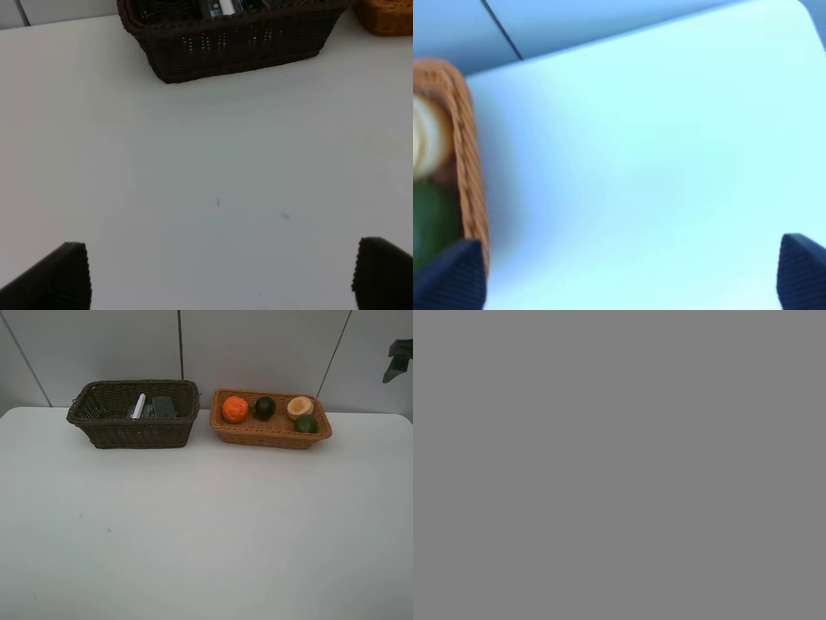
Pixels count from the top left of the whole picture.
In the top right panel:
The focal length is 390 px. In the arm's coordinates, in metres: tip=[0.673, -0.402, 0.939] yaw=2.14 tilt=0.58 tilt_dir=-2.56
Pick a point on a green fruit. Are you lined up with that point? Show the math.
Green fruit: pixel (429, 220)
Spot straight below the gripper: (626, 241)
Gap right in the image ≈ -0.141 m
Gap up in the image ≈ 0.018 m
Image right, in the arm's axes = (cos(yaw), sin(yaw)) = (cos(2.14), sin(2.14)) = (-0.539, 0.842)
Image up, in the arm's axes = (-sin(yaw), cos(yaw)) = (-0.842, -0.539)
Move = gap right × image right + gap up × image up = -0.141 × (-0.539, 0.842) + 0.018 × (-0.842, -0.539) = (0.061, -0.128) m
Goal = tip + move = (0.673, -0.402) + (0.061, -0.128) = (0.734, -0.530) m
Distance to move = √(0.061² + (-0.128)²) = 0.142 m
Lined up (within 0.02 m)? 0.142 ≥ 0.02, so no
